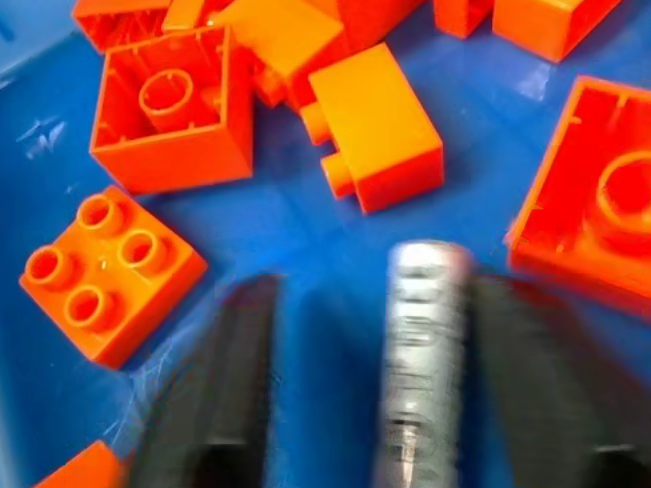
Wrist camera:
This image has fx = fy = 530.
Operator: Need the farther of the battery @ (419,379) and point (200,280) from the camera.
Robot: point (200,280)
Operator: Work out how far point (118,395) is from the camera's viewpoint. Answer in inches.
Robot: 4.3
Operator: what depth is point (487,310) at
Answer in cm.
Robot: 9.3
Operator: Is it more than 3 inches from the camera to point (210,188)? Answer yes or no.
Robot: Yes
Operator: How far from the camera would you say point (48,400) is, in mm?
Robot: 110
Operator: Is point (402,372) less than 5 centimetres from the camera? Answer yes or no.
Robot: No
